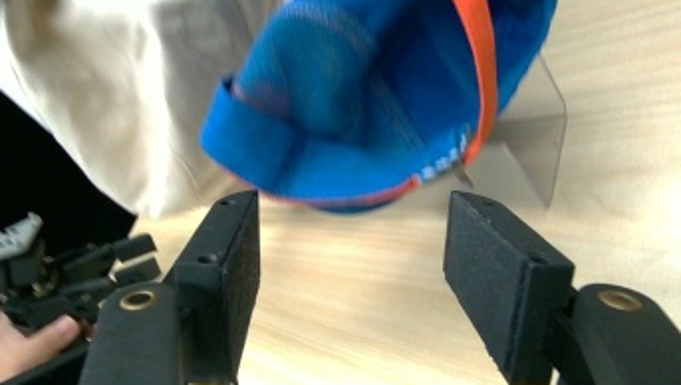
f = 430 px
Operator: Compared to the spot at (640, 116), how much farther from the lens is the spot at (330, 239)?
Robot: roughly 10.8 cm
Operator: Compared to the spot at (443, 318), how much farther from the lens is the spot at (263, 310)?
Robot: roughly 10.3 cm
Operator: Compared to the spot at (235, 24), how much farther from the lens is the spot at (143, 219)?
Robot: roughly 37.5 cm
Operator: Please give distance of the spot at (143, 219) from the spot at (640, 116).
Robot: roughly 59.0 cm
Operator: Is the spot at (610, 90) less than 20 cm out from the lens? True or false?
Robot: false
